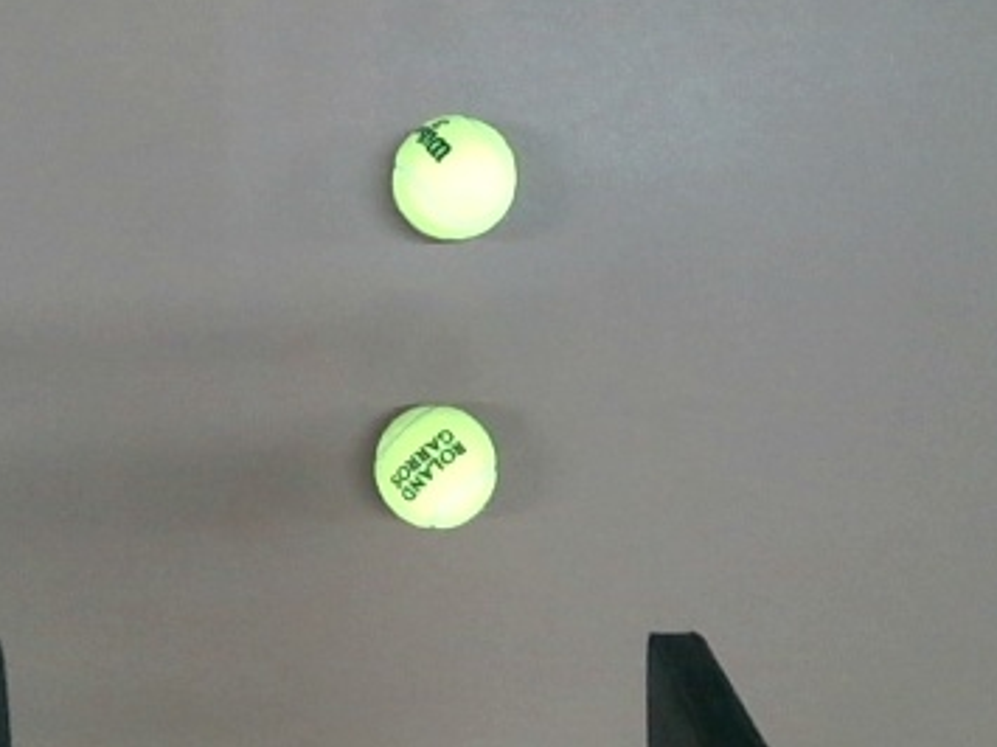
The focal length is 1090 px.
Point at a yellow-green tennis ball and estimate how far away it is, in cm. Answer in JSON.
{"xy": [453, 164], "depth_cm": 57.0}
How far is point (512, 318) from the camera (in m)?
0.638
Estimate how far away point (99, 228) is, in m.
0.634
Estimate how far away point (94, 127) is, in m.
0.630
